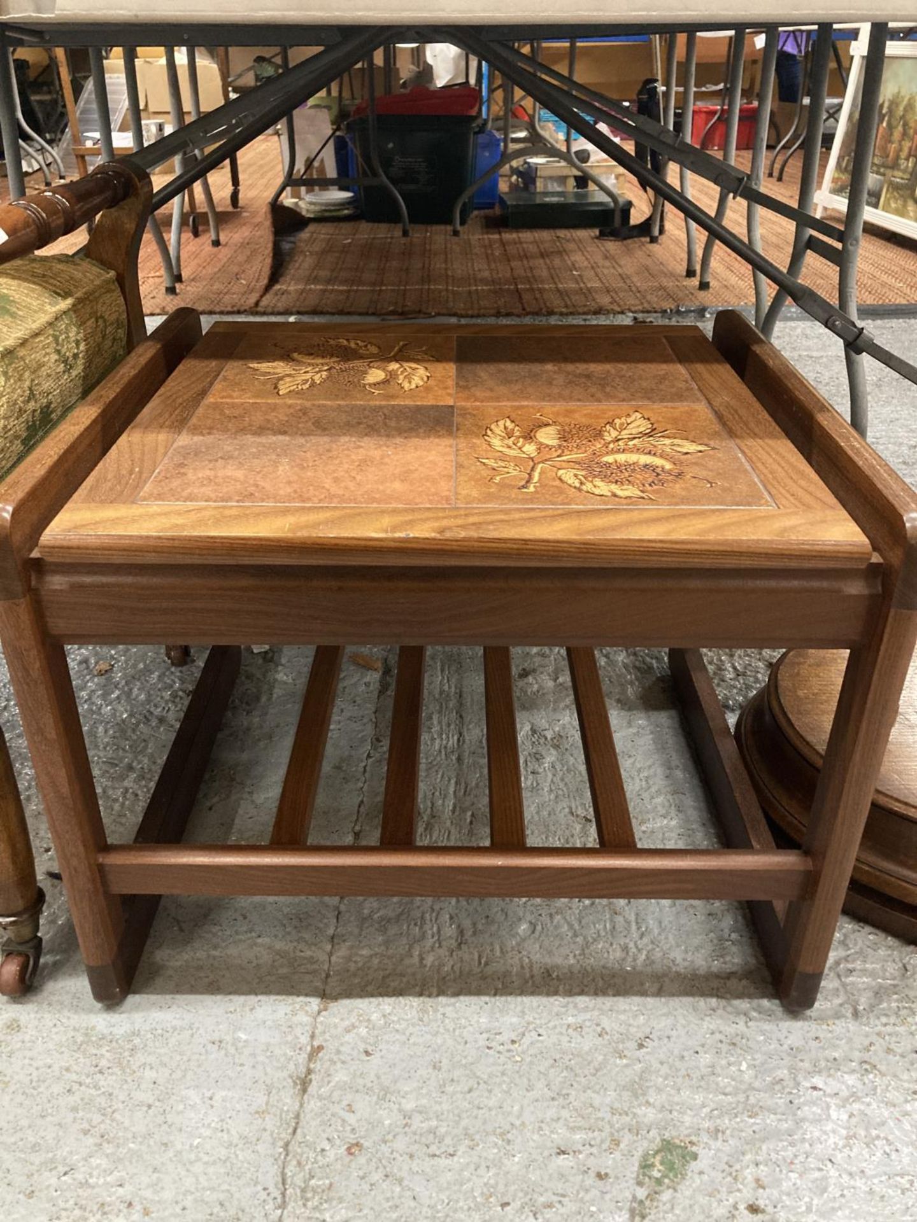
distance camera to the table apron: 96.0 cm.
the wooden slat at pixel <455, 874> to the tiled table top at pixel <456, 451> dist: 29.5 cm.
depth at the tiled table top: 100.8 cm.
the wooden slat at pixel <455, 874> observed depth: 102.7 cm.
